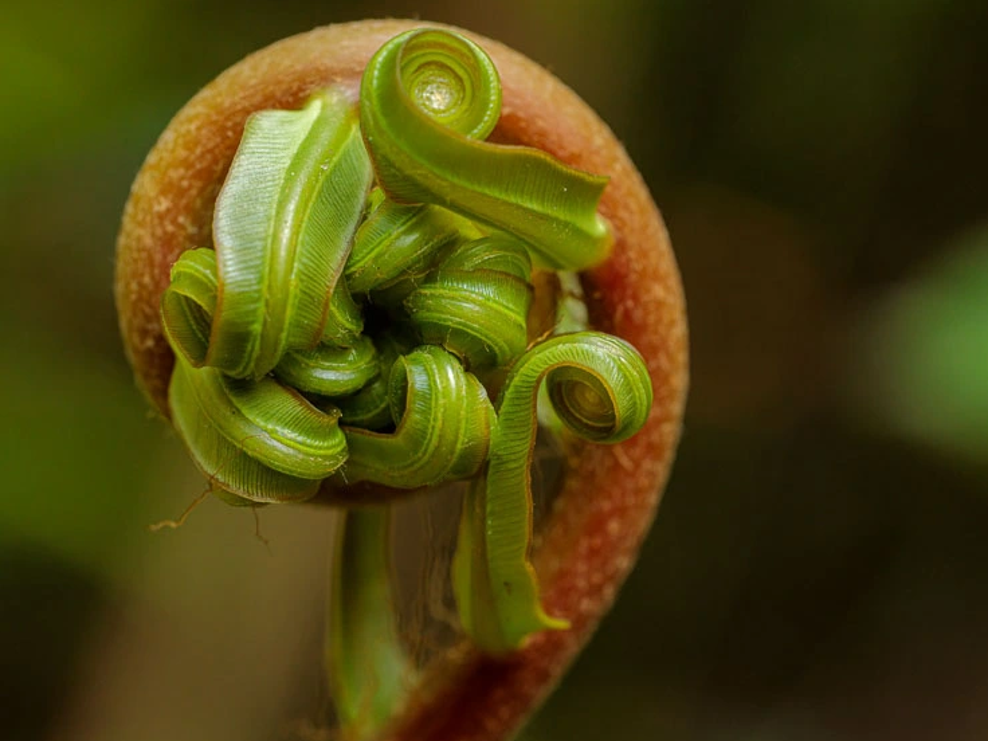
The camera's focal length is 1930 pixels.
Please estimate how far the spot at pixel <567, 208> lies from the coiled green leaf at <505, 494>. ~0.7 inches
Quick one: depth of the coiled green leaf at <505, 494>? ~4.6 inches
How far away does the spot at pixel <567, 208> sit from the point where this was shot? ~4.7 inches
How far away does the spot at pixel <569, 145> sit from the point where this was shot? ~5.0 inches
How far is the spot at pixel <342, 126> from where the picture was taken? ~4.6 inches
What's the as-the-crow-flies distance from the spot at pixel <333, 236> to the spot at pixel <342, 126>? ~0.4 inches
